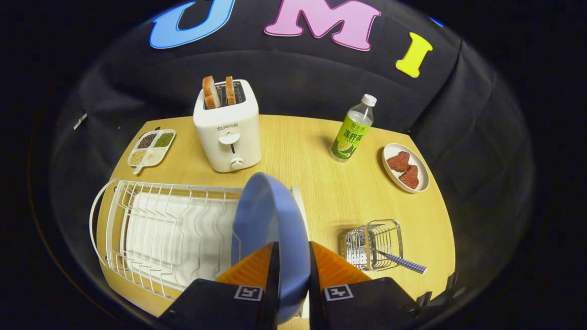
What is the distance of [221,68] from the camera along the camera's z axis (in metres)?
0.396

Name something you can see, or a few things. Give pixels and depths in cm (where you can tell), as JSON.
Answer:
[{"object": "wooden table", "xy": [321, 171], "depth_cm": 40.5}, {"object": "white toaster", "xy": [227, 130], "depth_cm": 25.9}, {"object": "green-labelled bottle", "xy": [352, 130], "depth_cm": 34.8}, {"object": "blue plate", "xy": [263, 216]}, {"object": "small wire basket", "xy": [374, 244]}, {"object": "blue checked handle", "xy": [402, 262]}]

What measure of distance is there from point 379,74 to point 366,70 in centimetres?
6.6

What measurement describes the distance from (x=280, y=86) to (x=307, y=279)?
573 millimetres

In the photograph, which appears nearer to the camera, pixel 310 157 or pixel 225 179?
pixel 225 179

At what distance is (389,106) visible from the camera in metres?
0.624

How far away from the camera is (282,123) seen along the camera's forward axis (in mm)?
504

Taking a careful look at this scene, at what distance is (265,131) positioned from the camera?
1.543 ft

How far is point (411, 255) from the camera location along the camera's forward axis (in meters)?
0.267

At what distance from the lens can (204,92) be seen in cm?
25.3

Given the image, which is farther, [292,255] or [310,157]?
[310,157]

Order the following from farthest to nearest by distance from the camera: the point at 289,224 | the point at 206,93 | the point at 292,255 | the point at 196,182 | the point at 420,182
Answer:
the point at 420,182, the point at 196,182, the point at 206,93, the point at 289,224, the point at 292,255

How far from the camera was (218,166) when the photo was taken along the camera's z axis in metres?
0.328

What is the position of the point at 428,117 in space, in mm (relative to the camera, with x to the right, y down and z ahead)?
(757, -334, 668)

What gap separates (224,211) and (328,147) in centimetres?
33.3

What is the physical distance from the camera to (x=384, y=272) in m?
0.240

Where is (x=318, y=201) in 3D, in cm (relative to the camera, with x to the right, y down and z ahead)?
(5.3, 9.0, 34.9)

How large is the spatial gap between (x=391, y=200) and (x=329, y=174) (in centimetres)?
18.9
